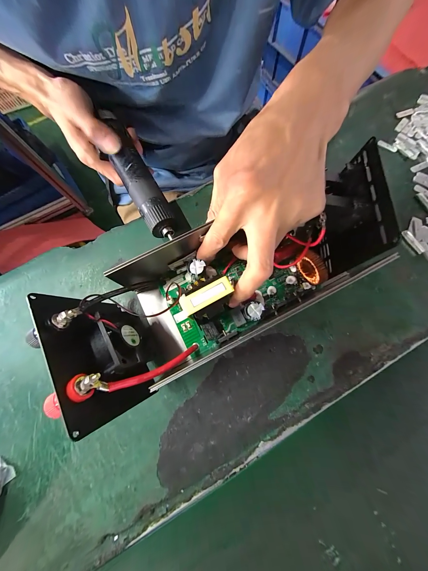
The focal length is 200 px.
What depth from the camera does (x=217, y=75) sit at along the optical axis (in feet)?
0.79

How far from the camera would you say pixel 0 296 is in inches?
8.83

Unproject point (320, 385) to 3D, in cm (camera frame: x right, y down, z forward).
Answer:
(10.4, 9.7, 19.2)

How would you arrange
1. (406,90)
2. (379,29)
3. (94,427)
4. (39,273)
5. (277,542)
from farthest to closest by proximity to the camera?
(277,542) > (406,90) > (39,273) > (379,29) > (94,427)

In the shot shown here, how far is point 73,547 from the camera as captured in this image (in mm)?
167

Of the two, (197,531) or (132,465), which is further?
(197,531)

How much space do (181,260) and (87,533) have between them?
0.25m

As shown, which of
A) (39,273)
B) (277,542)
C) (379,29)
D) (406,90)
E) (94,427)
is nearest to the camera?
(94,427)

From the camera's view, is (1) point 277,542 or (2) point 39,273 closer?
(2) point 39,273

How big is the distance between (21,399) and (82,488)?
0.340ft

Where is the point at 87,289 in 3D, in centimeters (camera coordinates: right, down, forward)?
(-14.5, 0.4, 22.7)

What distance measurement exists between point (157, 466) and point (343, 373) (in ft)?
0.65

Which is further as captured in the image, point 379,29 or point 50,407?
point 379,29

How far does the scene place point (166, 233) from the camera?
0.22 metres

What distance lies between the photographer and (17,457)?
186mm

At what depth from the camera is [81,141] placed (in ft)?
0.77

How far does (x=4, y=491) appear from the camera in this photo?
17.8cm

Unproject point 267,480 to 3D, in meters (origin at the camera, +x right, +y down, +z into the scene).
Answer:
(0.165, 0.602, 0.614)

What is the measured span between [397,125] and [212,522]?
39.43 inches

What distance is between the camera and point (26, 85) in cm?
22.6

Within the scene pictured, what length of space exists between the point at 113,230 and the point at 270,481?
0.82 meters

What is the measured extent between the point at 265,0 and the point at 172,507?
458mm

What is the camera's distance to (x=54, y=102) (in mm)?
224
